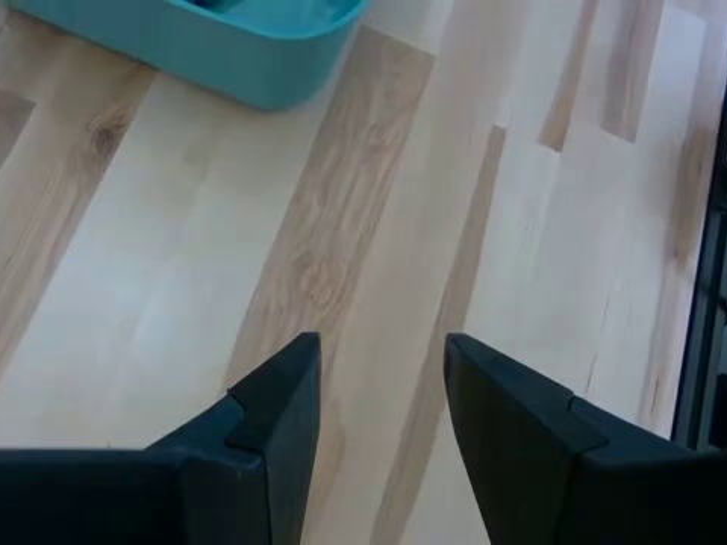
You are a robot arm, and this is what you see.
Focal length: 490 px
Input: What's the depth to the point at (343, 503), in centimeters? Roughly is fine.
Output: About 23 centimeters from the camera.
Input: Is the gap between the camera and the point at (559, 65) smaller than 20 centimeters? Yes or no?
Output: no
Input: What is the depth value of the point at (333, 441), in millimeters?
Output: Roughly 231 millimeters.
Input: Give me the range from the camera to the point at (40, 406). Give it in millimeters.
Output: The depth is 204 millimeters.
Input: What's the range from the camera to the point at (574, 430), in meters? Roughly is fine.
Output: It's roughly 0.07 meters from the lens.
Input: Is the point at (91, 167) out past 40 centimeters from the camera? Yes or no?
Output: no
